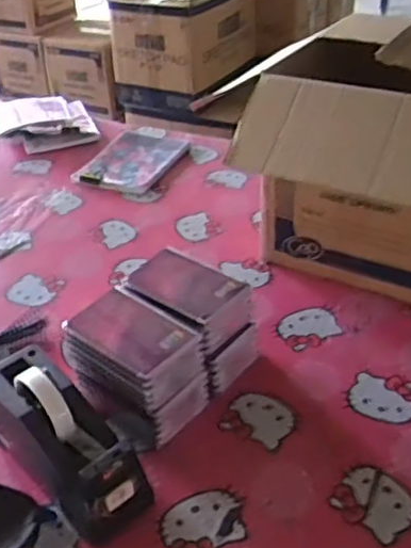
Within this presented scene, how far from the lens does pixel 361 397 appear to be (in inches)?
31.49

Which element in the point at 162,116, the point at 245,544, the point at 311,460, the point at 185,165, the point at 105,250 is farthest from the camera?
the point at 162,116

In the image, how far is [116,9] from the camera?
86.99 inches

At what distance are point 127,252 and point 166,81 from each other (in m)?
1.279

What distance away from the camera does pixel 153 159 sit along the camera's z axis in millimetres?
1287

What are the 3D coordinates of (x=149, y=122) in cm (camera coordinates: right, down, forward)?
(-19.5, -52.9, 232.6)

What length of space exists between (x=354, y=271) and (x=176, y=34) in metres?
1.430

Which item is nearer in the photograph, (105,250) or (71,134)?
(105,250)

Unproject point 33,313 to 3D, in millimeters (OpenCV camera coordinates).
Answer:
(-236, 54, 927)

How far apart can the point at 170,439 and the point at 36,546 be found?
17.2 centimetres

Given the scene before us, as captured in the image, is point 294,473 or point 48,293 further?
point 48,293

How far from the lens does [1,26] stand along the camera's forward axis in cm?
258.5

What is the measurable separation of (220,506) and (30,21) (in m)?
2.306

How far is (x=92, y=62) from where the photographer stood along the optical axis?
2483mm

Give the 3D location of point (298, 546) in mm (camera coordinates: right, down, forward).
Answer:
(86, 252, 644)

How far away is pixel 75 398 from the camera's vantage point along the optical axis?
0.693 metres

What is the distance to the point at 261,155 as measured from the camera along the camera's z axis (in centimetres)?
79.3

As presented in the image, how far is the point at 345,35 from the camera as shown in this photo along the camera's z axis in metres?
0.950

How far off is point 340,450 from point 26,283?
50.9 cm

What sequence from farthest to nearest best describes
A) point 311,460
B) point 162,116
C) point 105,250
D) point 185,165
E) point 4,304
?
point 162,116 → point 185,165 → point 105,250 → point 4,304 → point 311,460

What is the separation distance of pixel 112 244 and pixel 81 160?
30.5cm

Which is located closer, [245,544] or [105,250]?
[245,544]

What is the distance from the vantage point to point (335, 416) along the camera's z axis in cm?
78.6
